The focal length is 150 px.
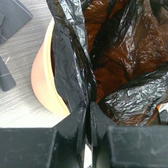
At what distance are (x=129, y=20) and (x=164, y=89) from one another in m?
0.140

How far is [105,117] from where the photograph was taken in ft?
0.316

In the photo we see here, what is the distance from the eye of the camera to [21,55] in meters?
0.404

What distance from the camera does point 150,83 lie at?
228 mm

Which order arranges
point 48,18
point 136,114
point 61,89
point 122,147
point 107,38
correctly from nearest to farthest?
point 122,147, point 61,89, point 136,114, point 107,38, point 48,18

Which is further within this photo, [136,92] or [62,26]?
[136,92]

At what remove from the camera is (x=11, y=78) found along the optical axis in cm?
38.6

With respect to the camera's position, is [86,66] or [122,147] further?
[86,66]

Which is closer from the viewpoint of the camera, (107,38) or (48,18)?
(107,38)

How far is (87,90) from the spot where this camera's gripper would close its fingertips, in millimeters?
18

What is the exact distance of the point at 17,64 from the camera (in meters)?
0.397

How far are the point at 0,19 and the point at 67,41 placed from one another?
1.095 ft

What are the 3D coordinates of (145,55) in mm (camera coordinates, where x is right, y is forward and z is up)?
(124, 298, 57)

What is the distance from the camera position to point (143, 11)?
10.26 inches

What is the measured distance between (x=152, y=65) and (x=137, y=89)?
99mm

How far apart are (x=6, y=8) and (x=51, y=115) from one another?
0.302m

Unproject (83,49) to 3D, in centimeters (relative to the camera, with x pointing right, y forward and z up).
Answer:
(-0.1, 13.0, 2.9)

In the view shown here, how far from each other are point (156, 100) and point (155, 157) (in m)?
0.217

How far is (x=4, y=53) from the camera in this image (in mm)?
386

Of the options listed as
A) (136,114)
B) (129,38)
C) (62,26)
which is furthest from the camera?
(129,38)

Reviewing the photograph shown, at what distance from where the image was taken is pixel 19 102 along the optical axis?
391 millimetres

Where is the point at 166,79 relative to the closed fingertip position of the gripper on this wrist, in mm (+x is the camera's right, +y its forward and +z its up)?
(123, 78, 26)

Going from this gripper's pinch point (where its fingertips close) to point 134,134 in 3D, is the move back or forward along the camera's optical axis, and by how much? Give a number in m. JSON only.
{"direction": "back", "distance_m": 0.117}

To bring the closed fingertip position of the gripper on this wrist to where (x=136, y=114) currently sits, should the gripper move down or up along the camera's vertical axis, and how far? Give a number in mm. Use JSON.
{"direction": "down", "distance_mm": 27}

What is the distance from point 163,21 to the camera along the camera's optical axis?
25.1 cm

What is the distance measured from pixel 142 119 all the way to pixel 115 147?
20.3 cm

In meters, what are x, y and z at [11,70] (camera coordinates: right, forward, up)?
(-0.183, 0.389, 0.034)
